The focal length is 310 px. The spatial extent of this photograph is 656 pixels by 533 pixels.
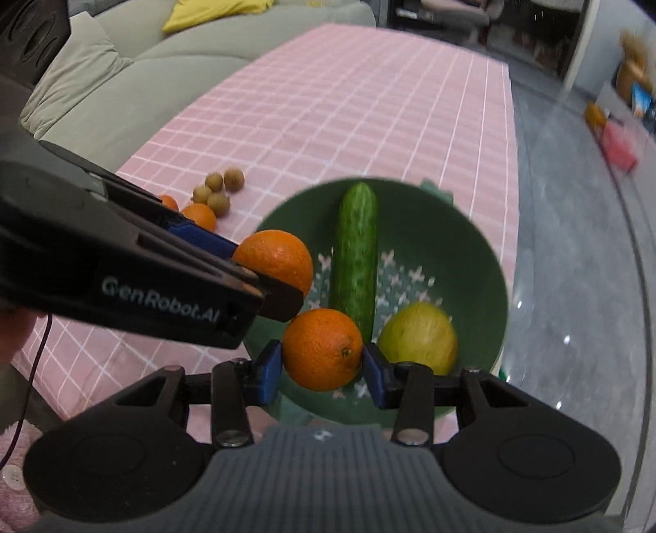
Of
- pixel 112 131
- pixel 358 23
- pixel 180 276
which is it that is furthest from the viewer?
pixel 358 23

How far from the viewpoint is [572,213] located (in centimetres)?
88.5

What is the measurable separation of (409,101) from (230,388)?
1.802ft

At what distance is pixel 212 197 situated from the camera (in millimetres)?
325

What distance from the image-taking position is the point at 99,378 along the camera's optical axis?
0.245m

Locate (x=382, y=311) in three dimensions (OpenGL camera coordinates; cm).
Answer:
(5.4, -3.1, -27.8)

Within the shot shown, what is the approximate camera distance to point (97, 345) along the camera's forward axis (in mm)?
263

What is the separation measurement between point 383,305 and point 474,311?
88mm

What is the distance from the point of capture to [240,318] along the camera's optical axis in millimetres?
86

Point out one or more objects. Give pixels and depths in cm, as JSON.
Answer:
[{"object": "pale sofa", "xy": [122, 82], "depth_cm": 61.7}]

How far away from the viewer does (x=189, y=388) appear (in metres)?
0.085

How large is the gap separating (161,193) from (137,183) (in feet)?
0.216

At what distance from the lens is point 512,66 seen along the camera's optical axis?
172.0 centimetres

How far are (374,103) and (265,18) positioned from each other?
2.669ft

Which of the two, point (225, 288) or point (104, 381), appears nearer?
point (225, 288)

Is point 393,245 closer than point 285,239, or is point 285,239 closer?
point 285,239

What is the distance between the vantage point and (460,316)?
0.791ft

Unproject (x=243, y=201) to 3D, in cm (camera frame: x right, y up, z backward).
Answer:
(-9.5, 9.0, -35.0)
